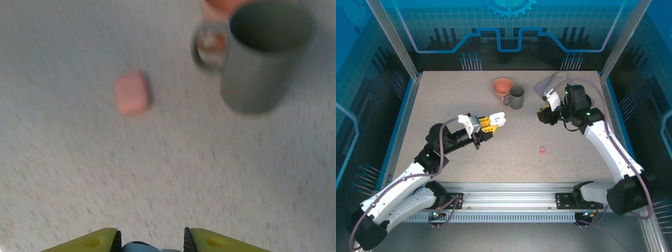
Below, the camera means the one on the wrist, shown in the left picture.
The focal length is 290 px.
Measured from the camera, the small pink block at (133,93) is thirty-seven centimetres away.
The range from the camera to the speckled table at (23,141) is thirty-nine centimetres.
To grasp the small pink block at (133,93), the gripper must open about five centimetres.
